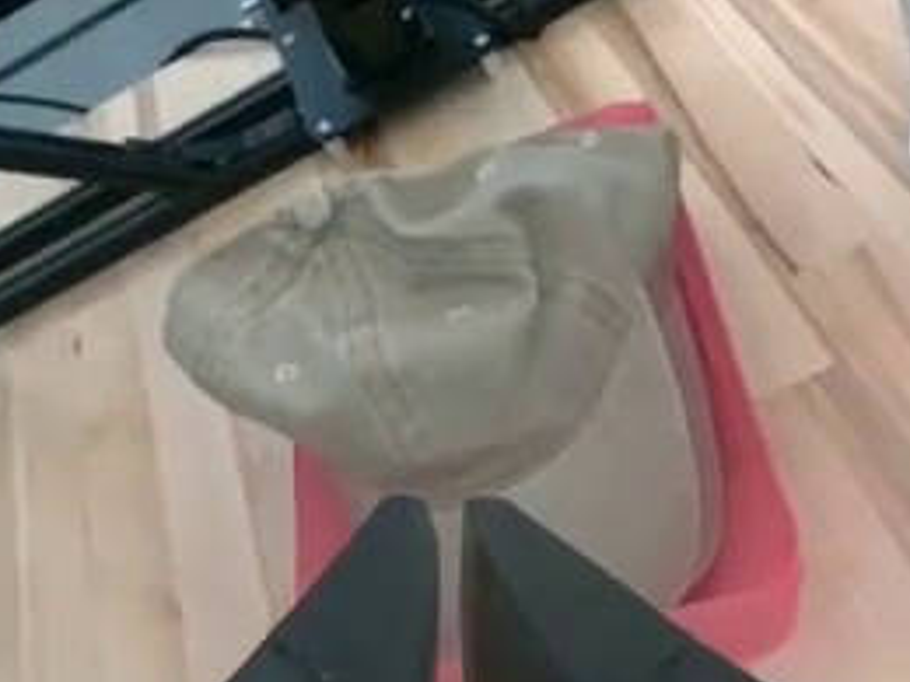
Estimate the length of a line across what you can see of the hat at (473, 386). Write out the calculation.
True size ≈ 17.4 cm
Edges: (249, 416), (693, 358)
Size in pixels = √((693 - 249)² + (416 - 358)²) = 448 px
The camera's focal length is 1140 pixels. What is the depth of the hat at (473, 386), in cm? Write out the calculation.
Depth = focal length · true size / size in pixels = 1140 · 17.4 / 448 = 44.3 cm
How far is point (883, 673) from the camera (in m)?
0.404
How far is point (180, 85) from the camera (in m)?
0.824
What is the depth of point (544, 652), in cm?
7.4
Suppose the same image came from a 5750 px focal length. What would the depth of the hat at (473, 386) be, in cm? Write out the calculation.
Depth = focal length · true size / size in pixels = 5750 · 17.4 / 448 = 223.3 cm
